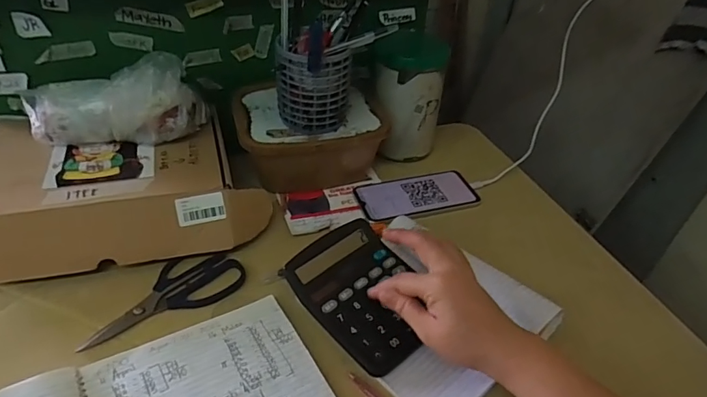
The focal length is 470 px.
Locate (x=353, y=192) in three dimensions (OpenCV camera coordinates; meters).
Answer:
(0.000, -0.008, 0.632)

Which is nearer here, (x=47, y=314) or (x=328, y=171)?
(x=47, y=314)

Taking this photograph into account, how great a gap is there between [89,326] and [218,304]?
4.75 inches

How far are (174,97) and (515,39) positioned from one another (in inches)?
40.34

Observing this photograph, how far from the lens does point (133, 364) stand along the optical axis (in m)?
0.415

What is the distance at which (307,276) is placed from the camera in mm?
476

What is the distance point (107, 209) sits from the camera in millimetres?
494

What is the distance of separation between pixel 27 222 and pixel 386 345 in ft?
1.232

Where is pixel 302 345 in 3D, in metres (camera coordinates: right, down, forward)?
(-0.048, 0.139, 0.444)

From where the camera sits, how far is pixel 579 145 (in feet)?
3.388

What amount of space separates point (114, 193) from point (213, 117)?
0.175 m

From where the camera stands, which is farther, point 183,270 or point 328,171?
point 328,171

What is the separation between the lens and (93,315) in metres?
0.463

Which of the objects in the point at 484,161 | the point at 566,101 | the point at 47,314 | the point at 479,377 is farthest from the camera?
the point at 566,101

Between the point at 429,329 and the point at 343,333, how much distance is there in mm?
85

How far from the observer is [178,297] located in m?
0.487

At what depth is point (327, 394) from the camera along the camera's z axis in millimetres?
407

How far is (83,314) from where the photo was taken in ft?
1.520

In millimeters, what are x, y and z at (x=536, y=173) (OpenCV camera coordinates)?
(436, -60, 1119)

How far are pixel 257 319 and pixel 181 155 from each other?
0.752ft

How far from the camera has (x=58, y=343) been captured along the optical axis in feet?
1.436

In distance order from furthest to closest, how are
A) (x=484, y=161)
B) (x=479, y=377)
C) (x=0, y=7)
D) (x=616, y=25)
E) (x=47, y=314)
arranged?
(x=616, y=25) → (x=484, y=161) → (x=0, y=7) → (x=47, y=314) → (x=479, y=377)

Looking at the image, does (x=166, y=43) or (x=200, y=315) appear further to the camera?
(x=166, y=43)
